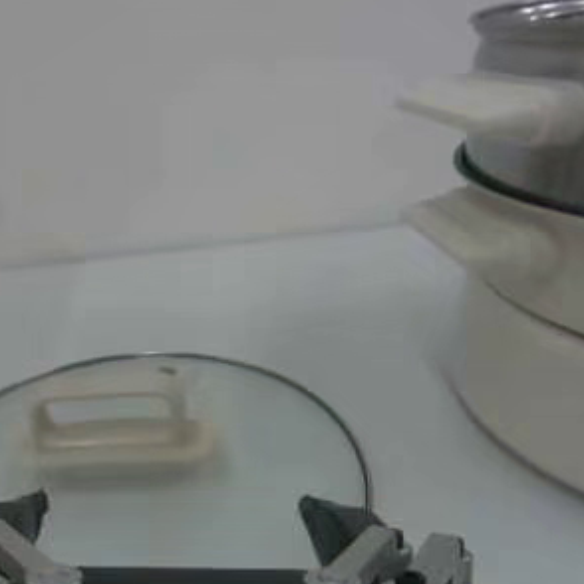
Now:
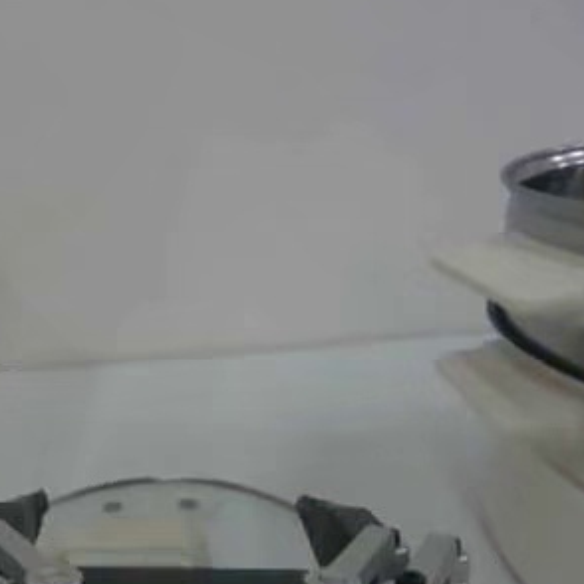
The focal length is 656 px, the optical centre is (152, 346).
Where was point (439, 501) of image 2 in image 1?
[408, 364]
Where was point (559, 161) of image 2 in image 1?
[528, 14]
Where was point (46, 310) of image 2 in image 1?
[23, 207]
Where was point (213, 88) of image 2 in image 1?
out of view
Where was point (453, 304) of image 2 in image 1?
[429, 192]
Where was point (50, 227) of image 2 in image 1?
[24, 119]
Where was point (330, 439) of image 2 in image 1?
[305, 317]
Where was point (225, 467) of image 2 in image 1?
[202, 344]
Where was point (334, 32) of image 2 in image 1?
out of view
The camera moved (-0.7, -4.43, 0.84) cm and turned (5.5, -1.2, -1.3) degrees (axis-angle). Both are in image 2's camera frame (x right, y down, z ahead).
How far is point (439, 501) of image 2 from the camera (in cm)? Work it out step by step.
Same point in image 1: (408, 364)
Lens distortion: small
With the camera's turn undone = (408, 364) rotated by (-5.5, 1.2, 1.3) degrees = (425, 434)
Shift in y = 434 - 501 = -67 px
Pixels from centre = 434 - 346 = 88 px
Depth = (focal length * move down - pixels from centre * move ahead) / shift = (656 * (-4.43) - 88 * 0.84) / (-67) = (-2906.08 - 73.92) / (-67) = -2980 / (-67) = 44.5 cm
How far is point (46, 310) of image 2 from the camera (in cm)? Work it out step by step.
Same point in image 1: (23, 207)
Lens distortion: small
With the camera's turn undone = (23, 207) rotated by (-5.5, 1.2, 1.3) degrees = (42, 269)
Shift in y = 269 - 310 = -41 px
Pixels from centre = 269 - 346 = -77 px
Depth = (focal length * move down - pixels from centre * move ahead) / shift = (656 * (-4.43) - (-77) * 0.84) / (-41) = (-2906.08 - (-64.68)) / (-41) = -2841.4 / (-41) = 69.3 cm
